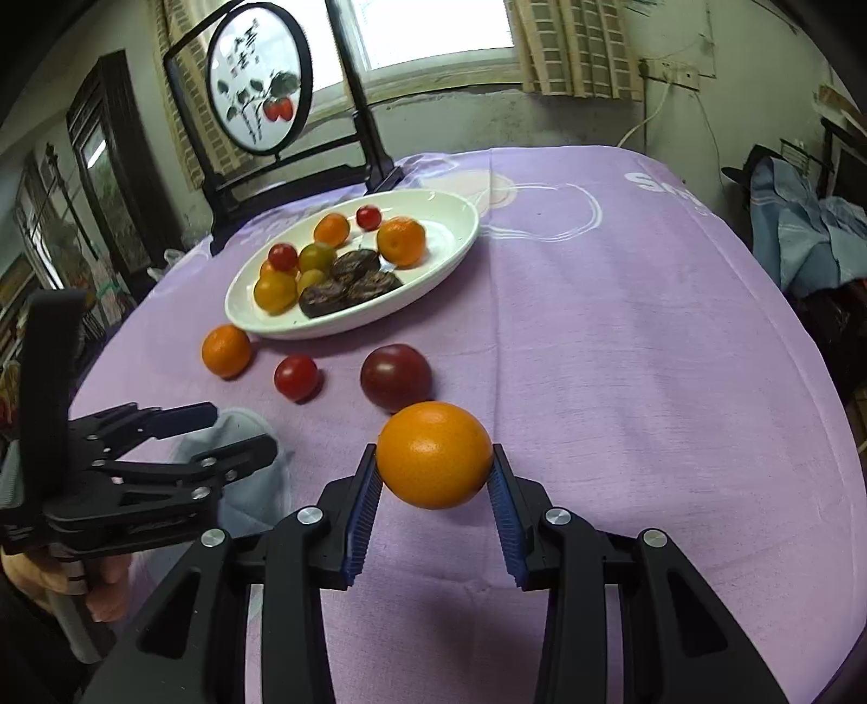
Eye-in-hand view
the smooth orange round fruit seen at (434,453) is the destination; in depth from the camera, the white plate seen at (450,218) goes closer
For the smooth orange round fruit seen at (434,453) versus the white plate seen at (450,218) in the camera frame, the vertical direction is down.
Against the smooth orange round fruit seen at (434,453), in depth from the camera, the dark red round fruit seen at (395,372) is farther.
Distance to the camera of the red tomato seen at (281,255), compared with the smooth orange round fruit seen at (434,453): farther.
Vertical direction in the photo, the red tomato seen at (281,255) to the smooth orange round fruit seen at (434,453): down.
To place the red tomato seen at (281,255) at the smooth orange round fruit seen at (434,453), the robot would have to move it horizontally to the right in the image.
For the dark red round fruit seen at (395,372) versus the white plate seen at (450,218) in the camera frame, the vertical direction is down.
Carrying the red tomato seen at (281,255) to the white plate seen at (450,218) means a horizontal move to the right in the frame.
